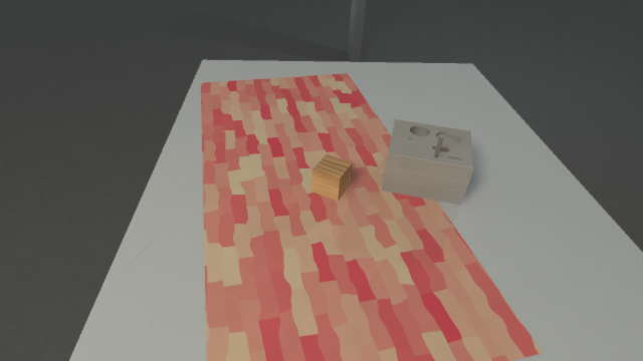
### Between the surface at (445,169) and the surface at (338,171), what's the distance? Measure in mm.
144

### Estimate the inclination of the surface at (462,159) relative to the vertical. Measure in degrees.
88

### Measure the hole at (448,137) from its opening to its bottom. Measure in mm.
5

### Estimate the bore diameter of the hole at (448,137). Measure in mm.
37

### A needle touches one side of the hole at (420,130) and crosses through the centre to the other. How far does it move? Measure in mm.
29

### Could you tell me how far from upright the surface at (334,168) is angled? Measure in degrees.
90

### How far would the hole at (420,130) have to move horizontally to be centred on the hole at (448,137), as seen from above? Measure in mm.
42

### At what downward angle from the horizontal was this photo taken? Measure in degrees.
39

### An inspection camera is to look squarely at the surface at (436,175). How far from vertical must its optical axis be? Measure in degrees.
90

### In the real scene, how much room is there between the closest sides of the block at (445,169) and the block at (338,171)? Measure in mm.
46

